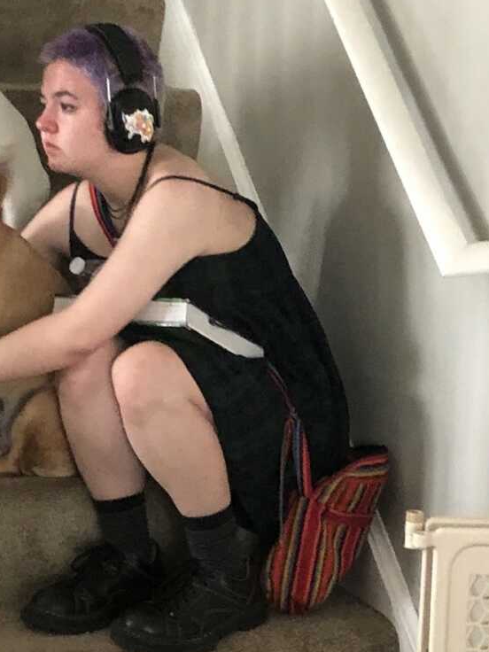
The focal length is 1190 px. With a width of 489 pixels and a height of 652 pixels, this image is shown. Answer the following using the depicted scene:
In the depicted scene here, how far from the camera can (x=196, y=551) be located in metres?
1.69

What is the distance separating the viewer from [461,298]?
153 centimetres

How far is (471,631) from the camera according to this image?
56.1 inches

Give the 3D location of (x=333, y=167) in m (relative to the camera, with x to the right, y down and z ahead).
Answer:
(0.15, -0.26, 1.95)

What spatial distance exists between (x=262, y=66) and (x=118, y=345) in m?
0.74

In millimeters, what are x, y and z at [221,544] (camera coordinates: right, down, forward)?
(-32, 309, 1686)

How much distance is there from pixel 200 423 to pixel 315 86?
0.66 metres

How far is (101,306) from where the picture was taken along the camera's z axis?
5.31ft

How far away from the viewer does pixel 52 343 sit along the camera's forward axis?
5.34 ft

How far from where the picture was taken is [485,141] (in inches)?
57.7

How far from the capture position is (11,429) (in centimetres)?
186

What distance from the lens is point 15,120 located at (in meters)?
2.10

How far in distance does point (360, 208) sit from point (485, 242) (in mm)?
446

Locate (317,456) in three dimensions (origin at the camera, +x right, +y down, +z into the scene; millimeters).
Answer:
(107, 191, 1741)

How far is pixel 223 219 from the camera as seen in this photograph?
171cm

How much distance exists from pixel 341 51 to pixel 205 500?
0.75 metres

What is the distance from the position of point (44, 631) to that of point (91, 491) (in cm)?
21
